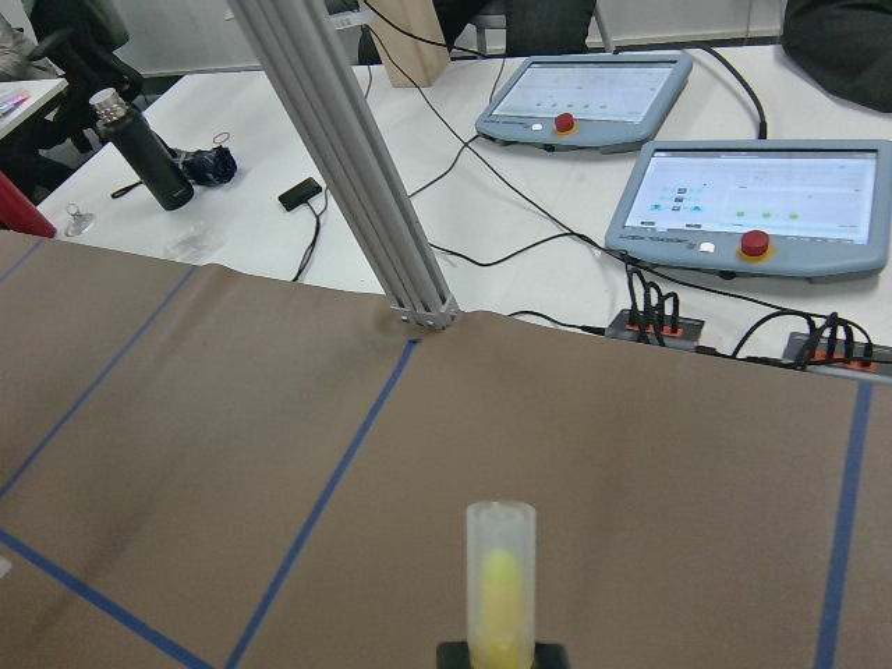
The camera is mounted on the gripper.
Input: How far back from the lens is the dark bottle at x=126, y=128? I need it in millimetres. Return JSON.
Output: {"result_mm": 1123}
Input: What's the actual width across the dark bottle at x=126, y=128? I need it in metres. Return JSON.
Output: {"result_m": 0.068}
